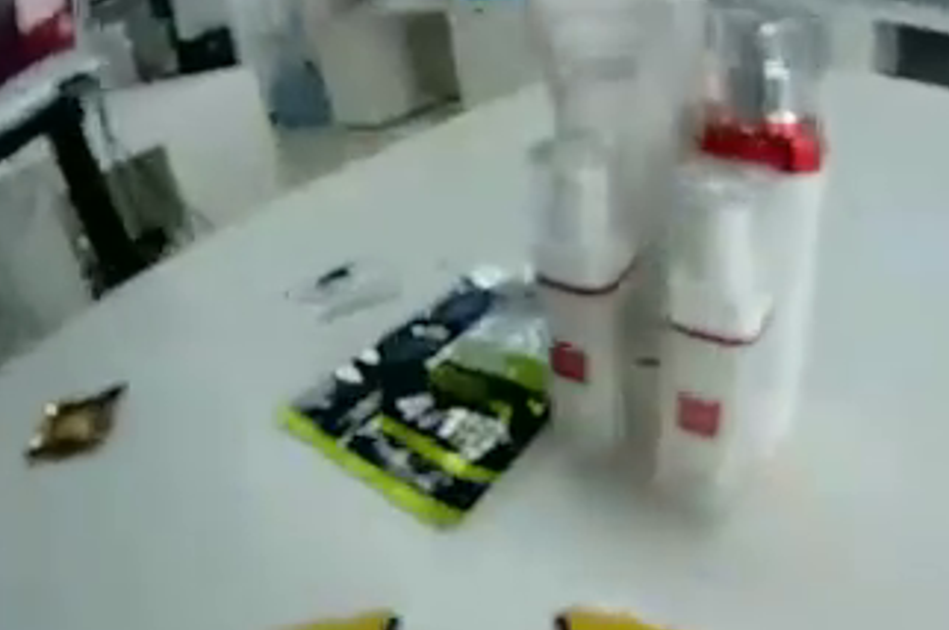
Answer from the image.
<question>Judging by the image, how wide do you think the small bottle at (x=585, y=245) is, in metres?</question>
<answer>To fit around the small bottle at (x=585, y=245), the fingers should spread 0.027 m.</answer>
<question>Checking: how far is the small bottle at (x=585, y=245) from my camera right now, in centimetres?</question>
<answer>The small bottle at (x=585, y=245) lies at roughly 18.1 cm from the camera.</answer>
